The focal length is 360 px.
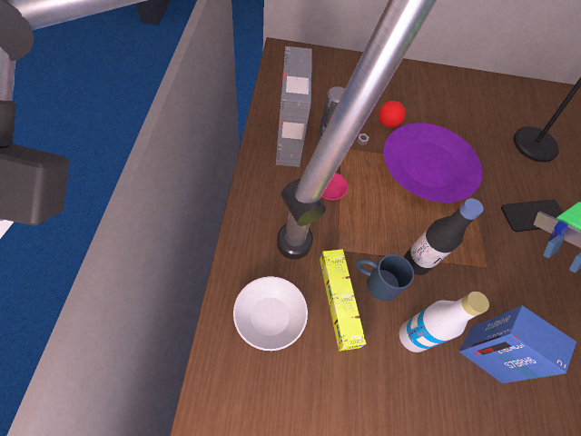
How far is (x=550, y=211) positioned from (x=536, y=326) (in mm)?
433

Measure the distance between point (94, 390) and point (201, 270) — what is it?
0.66 metres

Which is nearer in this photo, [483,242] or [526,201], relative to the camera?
[483,242]

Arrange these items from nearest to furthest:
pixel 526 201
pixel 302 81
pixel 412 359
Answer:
1. pixel 412 359
2. pixel 302 81
3. pixel 526 201

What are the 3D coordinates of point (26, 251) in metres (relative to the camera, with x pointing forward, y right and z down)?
(1.506, -1.105, 0.139)

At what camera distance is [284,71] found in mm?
738

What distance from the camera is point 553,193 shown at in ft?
2.98

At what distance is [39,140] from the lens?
5.868 ft

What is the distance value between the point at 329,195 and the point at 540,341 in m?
0.47

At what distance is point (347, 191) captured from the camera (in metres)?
0.83

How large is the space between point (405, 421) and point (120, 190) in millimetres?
612

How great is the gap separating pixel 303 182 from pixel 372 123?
1.609 ft

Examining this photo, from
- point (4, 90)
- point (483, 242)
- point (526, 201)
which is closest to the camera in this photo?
point (4, 90)

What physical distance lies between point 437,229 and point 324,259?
21.7cm

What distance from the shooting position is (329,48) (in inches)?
43.90

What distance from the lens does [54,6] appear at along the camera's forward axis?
0.29 meters

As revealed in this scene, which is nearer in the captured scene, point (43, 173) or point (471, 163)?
point (43, 173)

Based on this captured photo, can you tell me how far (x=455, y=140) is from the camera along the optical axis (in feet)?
3.10

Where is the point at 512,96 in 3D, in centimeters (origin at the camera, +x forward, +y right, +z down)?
(107.9, 66.6, -36.4)

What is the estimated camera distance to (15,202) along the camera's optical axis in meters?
0.33

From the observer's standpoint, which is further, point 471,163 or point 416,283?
point 471,163

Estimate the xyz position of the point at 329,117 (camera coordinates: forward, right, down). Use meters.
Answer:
(0.859, 0.092, -0.240)

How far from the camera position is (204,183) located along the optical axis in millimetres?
1045
